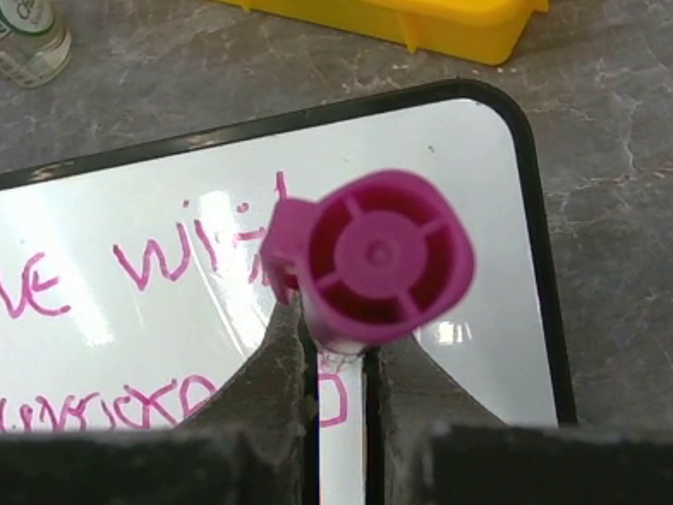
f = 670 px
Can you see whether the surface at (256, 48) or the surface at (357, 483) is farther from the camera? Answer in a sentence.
Between the surface at (256, 48) and the surface at (357, 483), the one lying at greater depth is the surface at (256, 48).

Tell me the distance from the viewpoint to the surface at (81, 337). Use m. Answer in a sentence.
From the lens, the surface at (81, 337) is about 0.236m away.

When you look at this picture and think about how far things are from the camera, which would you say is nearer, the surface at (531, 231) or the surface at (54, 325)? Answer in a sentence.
For the surface at (531, 231) versus the surface at (54, 325), closer to the camera is the surface at (531, 231).

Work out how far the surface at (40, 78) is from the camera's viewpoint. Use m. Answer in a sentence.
The distance between the lens and the surface at (40, 78) is 0.472m.

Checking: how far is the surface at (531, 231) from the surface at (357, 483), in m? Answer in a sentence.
The Euclidean distance from the surface at (531, 231) to the surface at (357, 483) measures 0.099m.

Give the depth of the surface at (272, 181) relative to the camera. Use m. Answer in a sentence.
The depth of the surface at (272, 181) is 0.204m.

